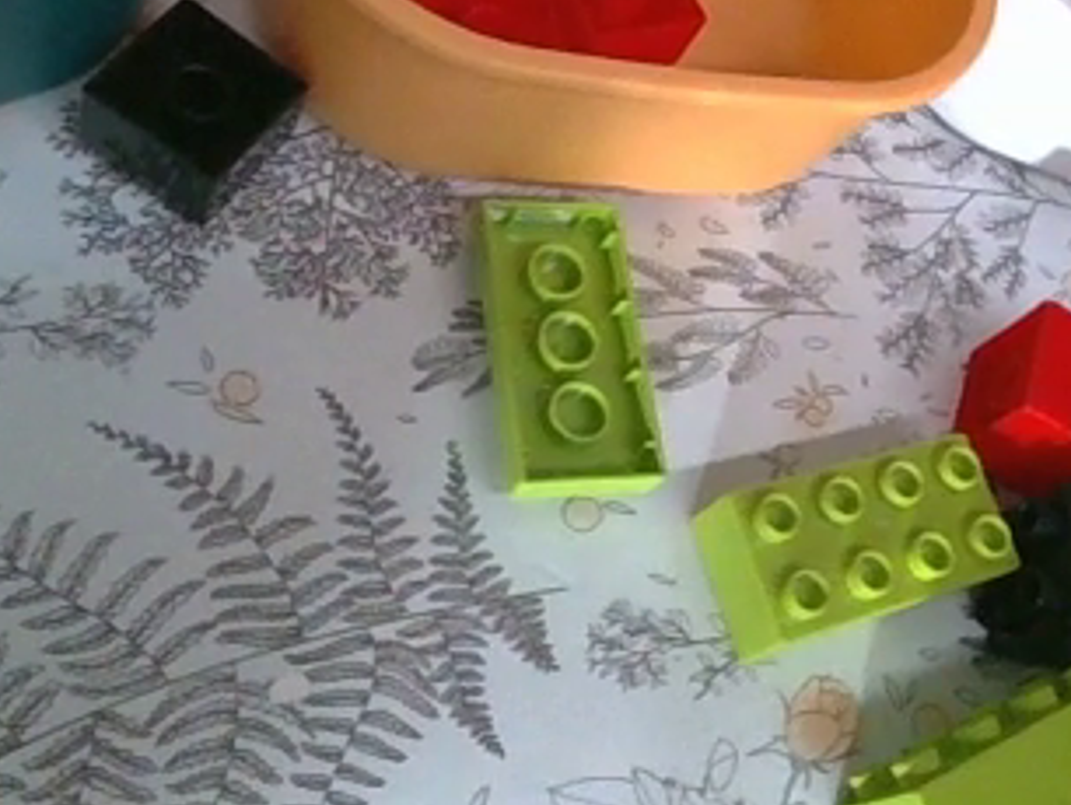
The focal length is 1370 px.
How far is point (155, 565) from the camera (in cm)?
24.6
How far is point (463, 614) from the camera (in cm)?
26.3
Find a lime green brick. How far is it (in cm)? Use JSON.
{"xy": [859, 540], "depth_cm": 28.0}
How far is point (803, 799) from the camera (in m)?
0.27
